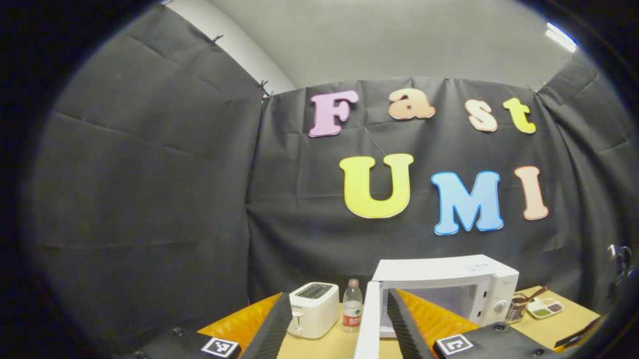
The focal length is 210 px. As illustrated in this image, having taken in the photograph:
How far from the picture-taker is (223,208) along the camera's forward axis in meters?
0.926

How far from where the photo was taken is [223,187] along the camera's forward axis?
954mm

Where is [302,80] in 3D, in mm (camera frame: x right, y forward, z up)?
(-310, 2957, 1805)

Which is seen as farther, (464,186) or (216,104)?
(216,104)

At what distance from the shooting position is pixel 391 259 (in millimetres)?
800

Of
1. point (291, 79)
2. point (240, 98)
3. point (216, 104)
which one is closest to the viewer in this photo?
point (216, 104)

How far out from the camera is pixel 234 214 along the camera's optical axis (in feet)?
3.196

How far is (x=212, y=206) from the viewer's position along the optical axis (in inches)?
34.32

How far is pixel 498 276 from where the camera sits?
0.330m

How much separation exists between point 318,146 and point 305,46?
86.49 inches

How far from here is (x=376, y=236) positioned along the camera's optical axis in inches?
33.56

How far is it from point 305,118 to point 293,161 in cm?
34.3

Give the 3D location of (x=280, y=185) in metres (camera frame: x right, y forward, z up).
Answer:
(-0.208, 1.076, -0.034)

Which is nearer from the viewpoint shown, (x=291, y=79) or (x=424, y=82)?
(x=424, y=82)

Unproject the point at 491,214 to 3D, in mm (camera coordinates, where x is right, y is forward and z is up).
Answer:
(785, 694, -161)

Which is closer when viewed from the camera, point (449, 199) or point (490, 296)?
point (490, 296)

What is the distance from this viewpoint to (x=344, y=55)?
2.338 meters

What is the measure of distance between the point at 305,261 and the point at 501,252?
3.125ft

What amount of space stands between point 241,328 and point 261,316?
2.2 centimetres

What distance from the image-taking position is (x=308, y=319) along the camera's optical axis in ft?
1.603

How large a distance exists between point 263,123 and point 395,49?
2.093m

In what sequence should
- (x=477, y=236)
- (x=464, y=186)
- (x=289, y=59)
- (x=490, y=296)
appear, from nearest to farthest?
(x=490, y=296) < (x=477, y=236) < (x=464, y=186) < (x=289, y=59)

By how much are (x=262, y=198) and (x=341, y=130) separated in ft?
1.970
